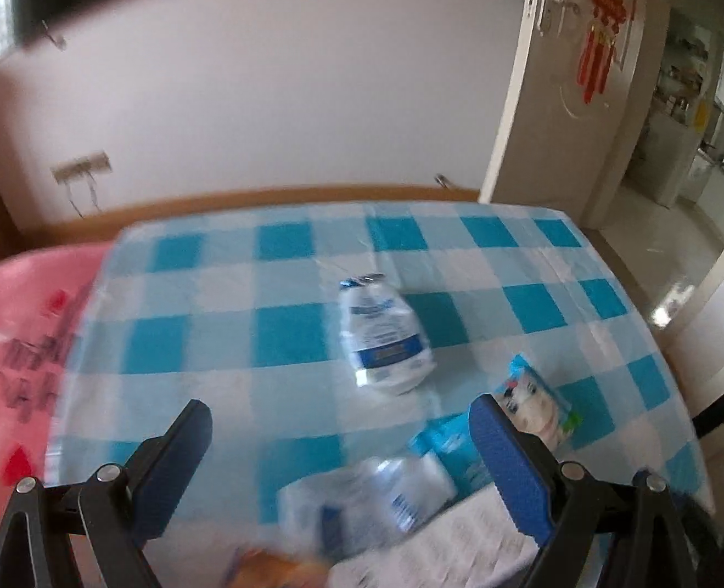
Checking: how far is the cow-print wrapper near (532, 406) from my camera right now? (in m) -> 0.195 m.
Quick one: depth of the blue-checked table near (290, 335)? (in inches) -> 10.1 in.
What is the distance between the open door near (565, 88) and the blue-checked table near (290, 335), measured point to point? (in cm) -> 118.4 cm.
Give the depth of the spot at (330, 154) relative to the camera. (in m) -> 1.317 m.
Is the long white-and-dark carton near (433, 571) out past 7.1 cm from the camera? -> Yes.
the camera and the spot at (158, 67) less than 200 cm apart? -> Yes.
